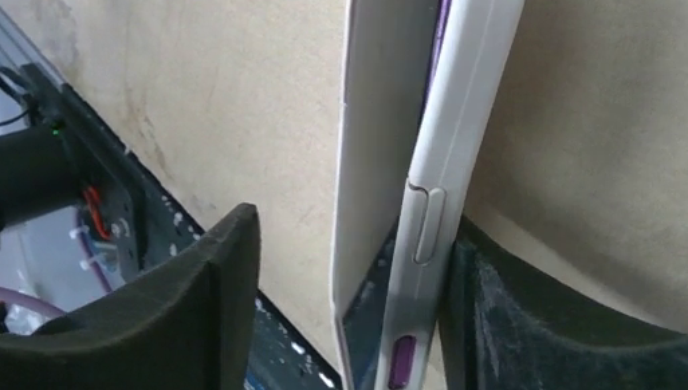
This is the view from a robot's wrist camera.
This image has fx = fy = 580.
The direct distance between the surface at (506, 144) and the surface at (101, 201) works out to 339 millimeters.
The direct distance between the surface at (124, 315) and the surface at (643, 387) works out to 63 millimeters.
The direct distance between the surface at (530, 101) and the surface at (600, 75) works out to 18 millimeters.
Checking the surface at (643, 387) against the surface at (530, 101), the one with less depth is the surface at (643, 387).
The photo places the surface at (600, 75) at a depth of 121 millimeters.
